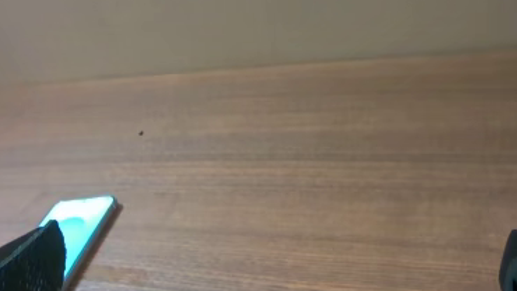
The left-right offset of the phone near (84, 216) with respect to the end effector is 18.7 cm left.
The approach-axis offset between the TCP and the phone near (84, 216) is 25.8 cm.
